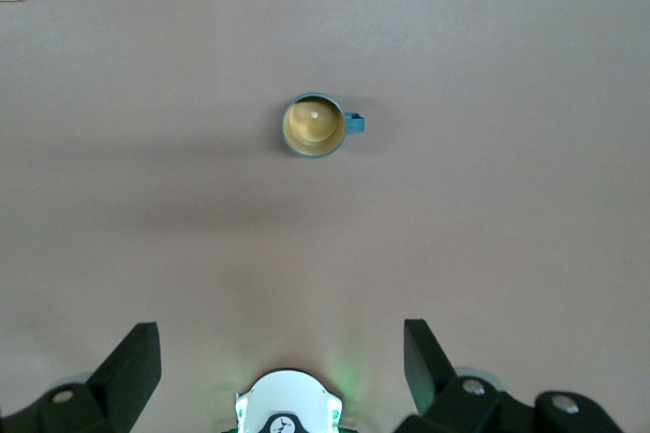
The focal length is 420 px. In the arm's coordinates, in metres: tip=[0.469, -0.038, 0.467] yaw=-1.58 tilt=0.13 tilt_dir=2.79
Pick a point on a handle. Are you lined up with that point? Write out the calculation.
Handle: pixel (353, 119)
Going straight down, the gripper lands at: (312, 144)
Gap right in the picture ~ 0.058 m
Gap up in the picture ~ 0.038 m
Picture right, in the arm's axes = (cos(yaw), sin(yaw)) = (cos(-1.58), sin(-1.58)) = (-0.009, -1.000)
Picture up, in the arm's axes = (-sin(yaw), cos(yaw)) = (1.000, -0.009)
Move = gap right * picture right + gap up * picture up = 0.058 * (-0.009, -1.000) + 0.038 * (1.000, -0.009) = (0.037, -0.058) m
Goal = tip + move = (0.469, -0.038) + (0.037, -0.058) = (0.506, -0.096) m
Distance to move = sqrt(0.037**2 + (-0.058)**2) = 0.069 m
Lined up (within 0.02 m)? 0.069 >= 0.02, so no
